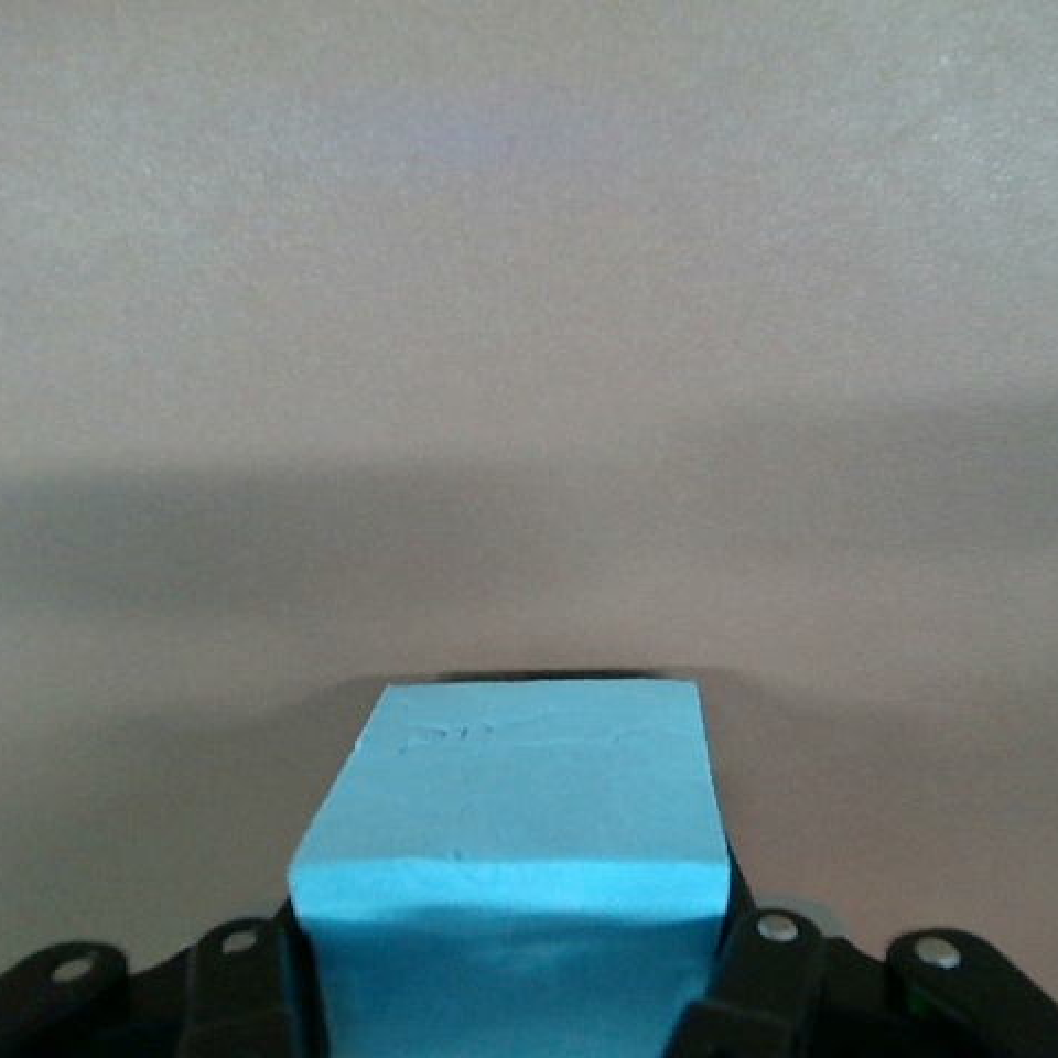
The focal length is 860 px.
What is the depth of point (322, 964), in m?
0.120
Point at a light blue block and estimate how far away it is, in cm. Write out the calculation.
Location: (512, 869)
Edge pixels: (292, 868), (728, 868)
Size in pixels = 728 - 292 = 436 px
True size ≈ 5.7 cm
Distance from the camera = focal length × true size / size in pixels = 860 × 5.7 / 436 = 11.2 cm
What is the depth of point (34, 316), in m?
0.172
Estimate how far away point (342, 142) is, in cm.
16.1
